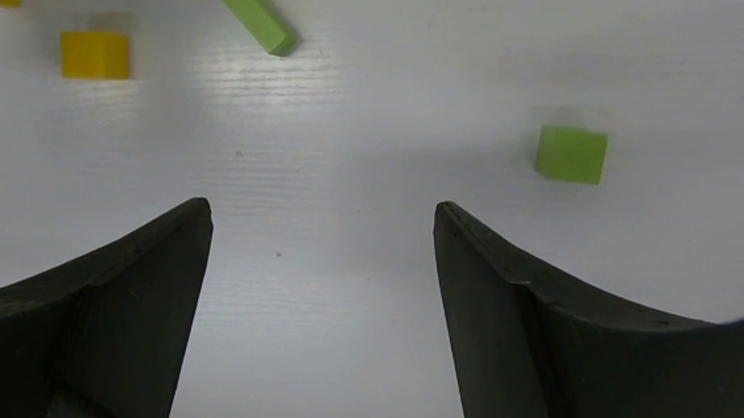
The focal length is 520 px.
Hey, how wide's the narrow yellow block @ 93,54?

~24 millimetres

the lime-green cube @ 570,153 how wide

~31 millimetres

